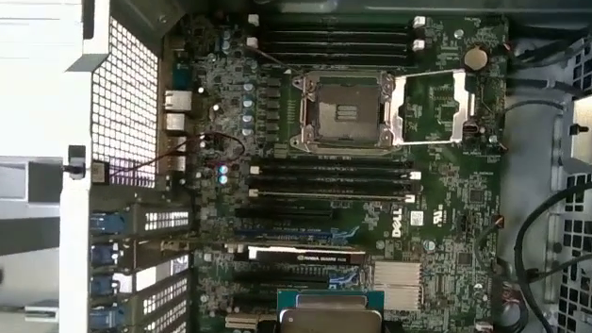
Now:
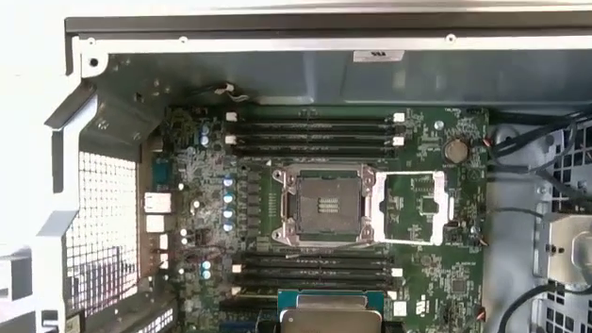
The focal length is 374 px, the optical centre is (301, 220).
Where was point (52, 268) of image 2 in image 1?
[80, 102]
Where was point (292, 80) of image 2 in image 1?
out of view
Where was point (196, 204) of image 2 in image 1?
[216, 107]
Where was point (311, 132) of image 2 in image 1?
[332, 39]
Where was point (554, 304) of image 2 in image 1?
[573, 213]
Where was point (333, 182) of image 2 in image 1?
[352, 89]
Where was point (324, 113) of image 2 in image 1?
[345, 21]
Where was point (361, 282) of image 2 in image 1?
[378, 190]
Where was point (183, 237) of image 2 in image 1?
[201, 140]
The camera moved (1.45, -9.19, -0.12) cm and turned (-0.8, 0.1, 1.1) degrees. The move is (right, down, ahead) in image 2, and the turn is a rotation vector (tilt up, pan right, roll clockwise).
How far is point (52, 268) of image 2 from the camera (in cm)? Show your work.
In image 1: (80, 102)
Lens distortion: small
Without the rotation = (80, 102) rotated by (0.8, -0.1, -1.1) degrees = (76, 100)
Parallax in y = 100 - 268 = -168 px
Pixels from centre = 100 - 220 = -120 px
Depth = (focal length * move down - pixels from centre * move ahead) / parallax = (374 * (-9.19) - (-120) * (-0.12)) / (-168) = (-3437.06 - 14.4) / (-168) = -3451.46 / (-168) = 20.5 cm
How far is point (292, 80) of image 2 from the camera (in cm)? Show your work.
In image 1: out of view, so can't triangulate
Estimated depth ~ 28.4 cm
